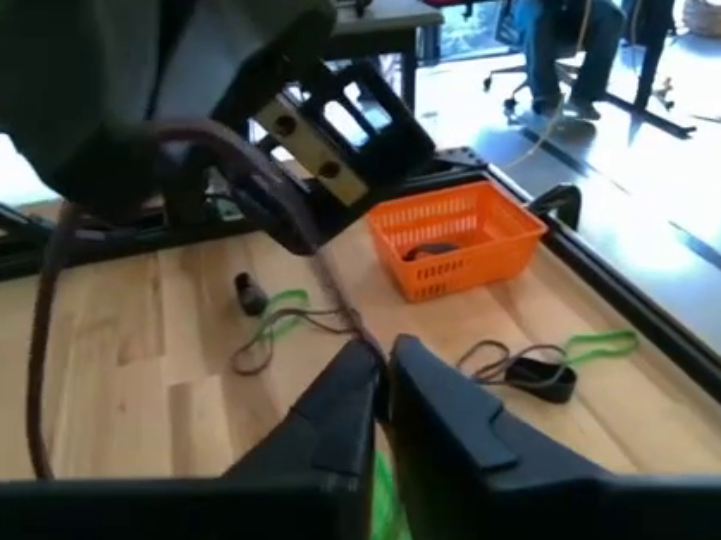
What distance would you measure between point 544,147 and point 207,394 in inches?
106.00

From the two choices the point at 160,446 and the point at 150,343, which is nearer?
the point at 160,446

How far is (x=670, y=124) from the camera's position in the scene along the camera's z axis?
2.909 m

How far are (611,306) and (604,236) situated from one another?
5.896 ft

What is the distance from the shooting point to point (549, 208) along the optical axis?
63.4 cm

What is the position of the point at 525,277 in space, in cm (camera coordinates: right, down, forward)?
(16.5, 0.8, 56.8)

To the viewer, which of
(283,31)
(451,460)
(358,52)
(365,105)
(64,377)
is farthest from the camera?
(358,52)

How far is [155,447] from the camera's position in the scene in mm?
414

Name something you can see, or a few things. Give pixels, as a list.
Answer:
- band [345,324]

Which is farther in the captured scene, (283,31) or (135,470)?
(135,470)

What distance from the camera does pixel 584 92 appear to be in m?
2.915

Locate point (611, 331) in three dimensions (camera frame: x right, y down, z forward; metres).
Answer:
(0.220, 0.053, 0.500)

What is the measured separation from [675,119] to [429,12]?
8.389ft

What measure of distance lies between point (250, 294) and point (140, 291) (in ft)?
0.417

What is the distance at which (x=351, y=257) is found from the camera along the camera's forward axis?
61.0 centimetres

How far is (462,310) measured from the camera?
0.532 metres

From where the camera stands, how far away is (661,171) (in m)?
2.579

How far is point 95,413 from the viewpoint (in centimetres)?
44.2
